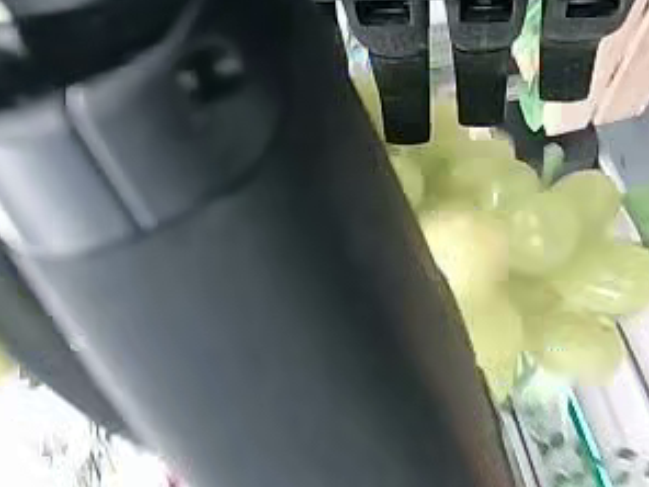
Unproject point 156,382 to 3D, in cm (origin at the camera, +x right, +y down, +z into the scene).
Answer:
(-1.6, 1.3, 6.5)

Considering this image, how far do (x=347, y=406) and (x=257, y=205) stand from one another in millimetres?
24

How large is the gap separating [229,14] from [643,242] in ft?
0.36

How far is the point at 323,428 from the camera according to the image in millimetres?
69

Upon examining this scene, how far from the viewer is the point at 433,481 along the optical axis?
78mm

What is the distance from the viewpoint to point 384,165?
0.07 m

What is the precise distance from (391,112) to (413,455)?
8.6cm

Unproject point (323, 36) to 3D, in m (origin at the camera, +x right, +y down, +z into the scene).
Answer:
(0.000, -0.020, 0.064)

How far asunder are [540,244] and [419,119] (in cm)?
3.8

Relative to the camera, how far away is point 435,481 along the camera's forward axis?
3.07 inches

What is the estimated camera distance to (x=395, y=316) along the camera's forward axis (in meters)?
0.07

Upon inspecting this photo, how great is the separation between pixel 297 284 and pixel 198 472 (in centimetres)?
2.4

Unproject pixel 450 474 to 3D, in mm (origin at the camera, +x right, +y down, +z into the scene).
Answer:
(15, 27, 79)

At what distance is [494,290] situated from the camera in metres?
0.13

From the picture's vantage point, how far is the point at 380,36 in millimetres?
120

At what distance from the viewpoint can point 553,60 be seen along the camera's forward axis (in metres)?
0.13

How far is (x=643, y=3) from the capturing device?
22.66 inches
